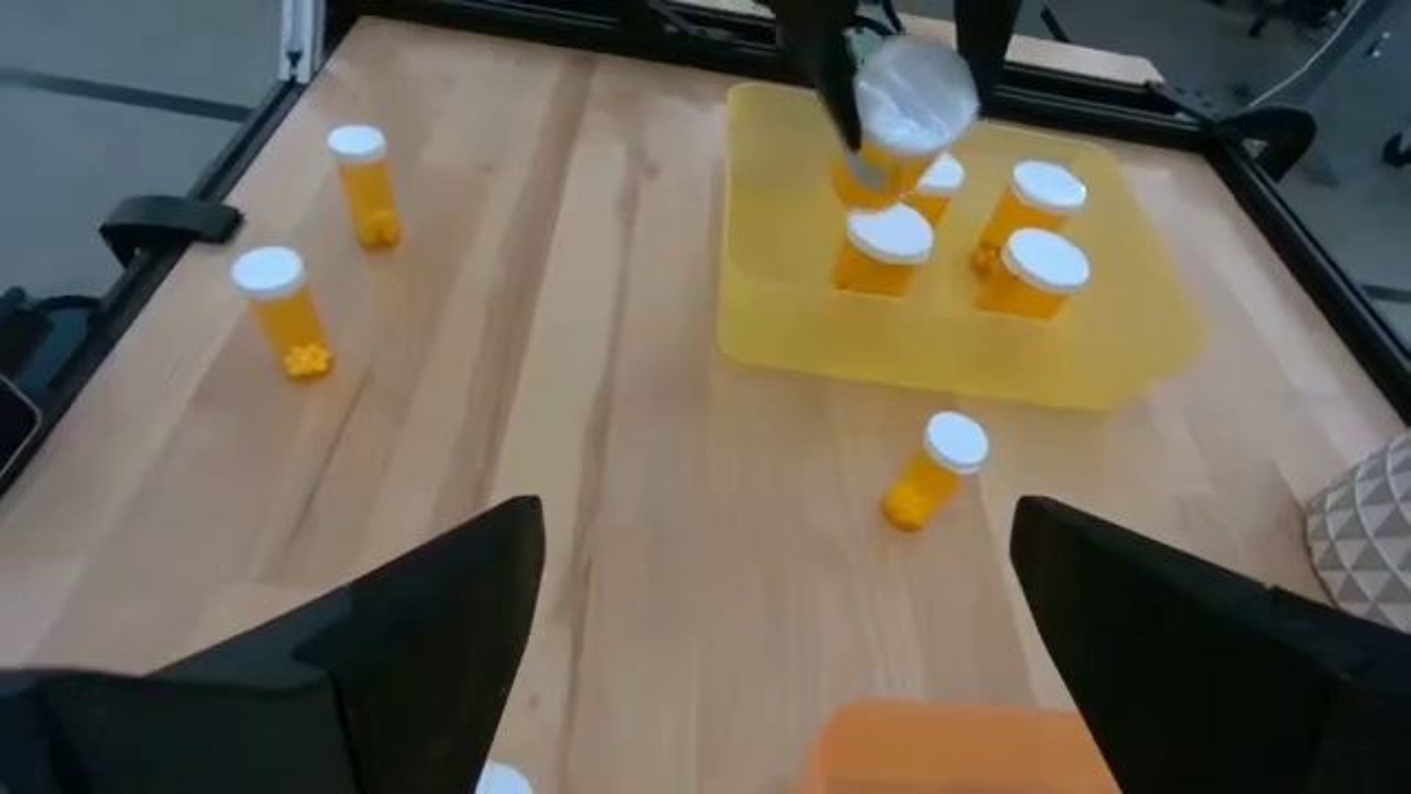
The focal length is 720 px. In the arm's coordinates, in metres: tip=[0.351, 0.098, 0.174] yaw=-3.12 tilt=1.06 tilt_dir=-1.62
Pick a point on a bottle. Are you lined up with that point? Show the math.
Bottle: at (1041, 274)
Spot straight below the gripper: (669, 791)
Gap right in the picture: about 0.175 m
Gap up in the picture: about 0.228 m
Picture right, in the arm's axes = (cos(yaw), sin(yaw)) = (cos(-3.12), sin(-3.12)) = (-1.000, -0.022)
Picture up, in the arm's axes = (-sin(yaw), cos(yaw)) = (0.022, -1.000)
Move = gap right * picture right + gap up * picture up = 0.175 * (-1.000, -0.022) + 0.228 * (0.022, -1.000) = (-0.170, -0.232) m
New position = tip + move = (0.351, 0.098) + (-0.170, -0.232) = (0.181, -0.134) m
Distance to move = sqrt((-0.170)^2 + (-0.232)^2) = 0.288 m
Lined up (within 0.02 m)? 0.288 >= 0.02, so no
